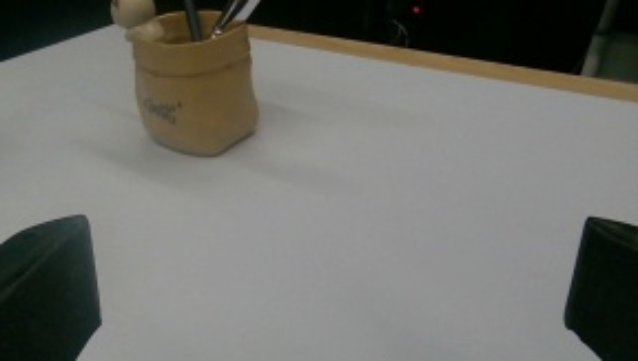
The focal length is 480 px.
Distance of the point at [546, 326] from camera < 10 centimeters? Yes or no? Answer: no
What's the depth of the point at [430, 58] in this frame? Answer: 52 centimeters.
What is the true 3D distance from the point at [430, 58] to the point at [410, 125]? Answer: About 20 centimeters, straight-line.
